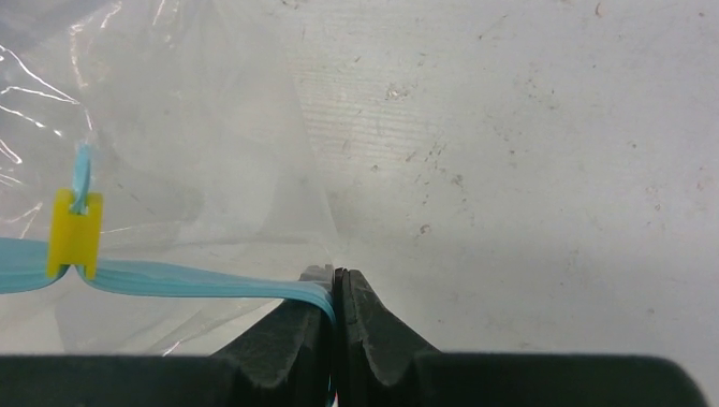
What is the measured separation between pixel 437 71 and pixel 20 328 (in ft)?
1.039

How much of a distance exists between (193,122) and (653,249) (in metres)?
0.278

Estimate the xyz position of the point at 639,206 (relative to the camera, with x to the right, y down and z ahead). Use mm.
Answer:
(157, 2, 267)

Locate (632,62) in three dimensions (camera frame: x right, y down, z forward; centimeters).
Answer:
(15.2, -7.8, 26.6)

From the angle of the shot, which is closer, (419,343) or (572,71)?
(419,343)

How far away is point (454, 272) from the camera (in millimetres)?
274

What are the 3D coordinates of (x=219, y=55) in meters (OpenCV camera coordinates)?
(-0.085, -0.089, 0.280)

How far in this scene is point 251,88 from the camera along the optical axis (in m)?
0.279

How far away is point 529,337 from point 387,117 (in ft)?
0.500

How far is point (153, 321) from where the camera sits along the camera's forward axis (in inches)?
11.44

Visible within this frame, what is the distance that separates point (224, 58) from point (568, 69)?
0.199 m

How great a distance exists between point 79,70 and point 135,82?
0.122ft

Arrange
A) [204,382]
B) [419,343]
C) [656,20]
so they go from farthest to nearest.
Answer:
[656,20]
[419,343]
[204,382]

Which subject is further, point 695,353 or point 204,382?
point 695,353

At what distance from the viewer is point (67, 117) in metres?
0.284

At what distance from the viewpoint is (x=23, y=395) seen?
3.0 cm

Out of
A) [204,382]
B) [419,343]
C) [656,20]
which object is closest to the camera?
[204,382]

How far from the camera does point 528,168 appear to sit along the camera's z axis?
271mm

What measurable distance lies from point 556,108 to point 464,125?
0.171 feet

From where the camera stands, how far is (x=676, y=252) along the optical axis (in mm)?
266

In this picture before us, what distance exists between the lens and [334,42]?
277 mm

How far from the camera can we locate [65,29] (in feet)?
0.927

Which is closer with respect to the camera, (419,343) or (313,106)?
(419,343)
